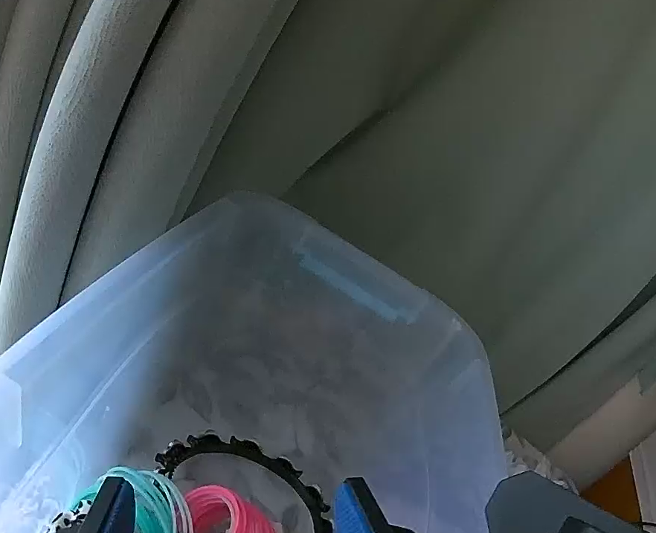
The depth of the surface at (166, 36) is 0.178 metres.
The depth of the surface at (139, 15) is 0.159 metres.
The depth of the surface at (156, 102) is 0.191 metres.
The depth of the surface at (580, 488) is 0.592 metres.
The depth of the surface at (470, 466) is 0.232 metres.
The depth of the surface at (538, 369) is 0.536 metres.
